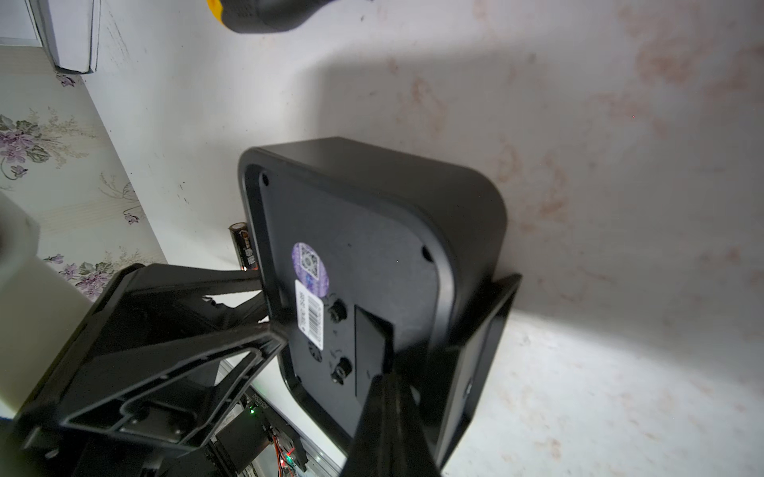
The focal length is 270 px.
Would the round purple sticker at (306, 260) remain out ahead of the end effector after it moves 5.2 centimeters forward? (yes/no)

No

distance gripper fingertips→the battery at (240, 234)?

Approximately 16.9 centimeters

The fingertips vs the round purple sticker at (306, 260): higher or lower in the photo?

Lower

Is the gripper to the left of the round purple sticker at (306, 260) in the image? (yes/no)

No

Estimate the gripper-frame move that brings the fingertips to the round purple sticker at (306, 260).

Left by 3.1 centimeters, up by 3.4 centimeters, forward by 2.5 centimeters

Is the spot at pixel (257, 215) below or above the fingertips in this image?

Above

